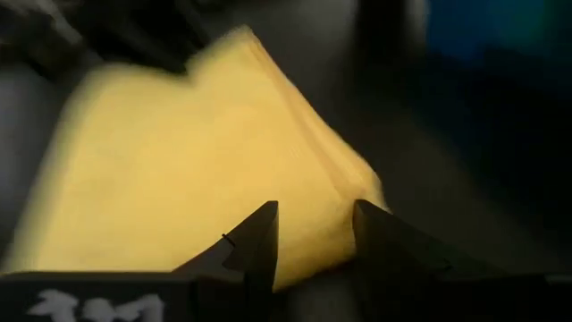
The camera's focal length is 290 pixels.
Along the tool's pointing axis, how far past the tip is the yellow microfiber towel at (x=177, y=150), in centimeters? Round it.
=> 7 cm
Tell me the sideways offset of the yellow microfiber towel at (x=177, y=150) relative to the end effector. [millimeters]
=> left 79 mm
